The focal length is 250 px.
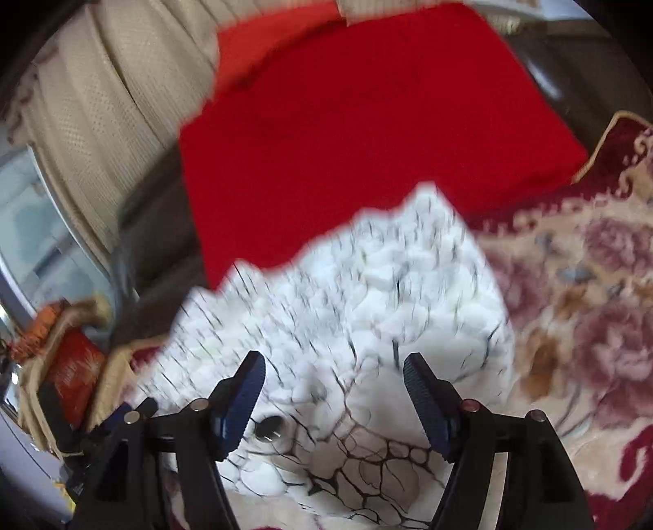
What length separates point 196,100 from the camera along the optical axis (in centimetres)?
60.4

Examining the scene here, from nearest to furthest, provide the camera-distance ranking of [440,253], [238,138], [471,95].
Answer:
[440,253], [471,95], [238,138]

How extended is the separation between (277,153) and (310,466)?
1.683 feet

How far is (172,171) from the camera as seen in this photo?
22.24 inches

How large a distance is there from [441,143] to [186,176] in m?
0.583

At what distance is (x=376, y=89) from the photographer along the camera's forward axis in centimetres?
37.5

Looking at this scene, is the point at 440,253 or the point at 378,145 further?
the point at 378,145

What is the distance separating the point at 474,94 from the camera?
31.9cm

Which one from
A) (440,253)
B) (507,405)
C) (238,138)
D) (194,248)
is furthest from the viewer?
(194,248)

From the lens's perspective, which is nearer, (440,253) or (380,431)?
(380,431)

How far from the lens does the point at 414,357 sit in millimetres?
110

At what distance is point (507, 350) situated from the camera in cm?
13.8

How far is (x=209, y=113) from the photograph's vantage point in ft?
1.603

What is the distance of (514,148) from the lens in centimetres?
32.4

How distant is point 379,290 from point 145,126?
1.024 m

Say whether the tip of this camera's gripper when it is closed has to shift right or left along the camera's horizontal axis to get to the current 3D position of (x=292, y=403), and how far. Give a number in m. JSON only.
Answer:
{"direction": "left", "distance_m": 0.031}

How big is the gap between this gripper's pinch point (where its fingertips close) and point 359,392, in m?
0.054

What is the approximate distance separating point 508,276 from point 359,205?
10.89 inches

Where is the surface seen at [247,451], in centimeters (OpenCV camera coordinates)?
(-6.3, 12.6, 15.1)

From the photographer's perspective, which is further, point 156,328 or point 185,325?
point 156,328

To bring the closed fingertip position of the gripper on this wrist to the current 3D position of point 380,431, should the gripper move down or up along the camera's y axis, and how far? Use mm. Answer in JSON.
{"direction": "down", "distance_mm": 55}

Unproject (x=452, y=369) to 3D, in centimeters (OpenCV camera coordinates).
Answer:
(8.2, 5.7, 14.9)

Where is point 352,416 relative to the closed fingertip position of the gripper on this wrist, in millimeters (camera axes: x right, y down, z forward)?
(13, 51, 20)

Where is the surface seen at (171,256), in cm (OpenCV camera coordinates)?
(-44.9, -8.0, 59.8)

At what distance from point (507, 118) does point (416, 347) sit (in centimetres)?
48.7

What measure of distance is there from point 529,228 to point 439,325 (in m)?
0.255

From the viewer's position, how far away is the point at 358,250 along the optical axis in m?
0.284
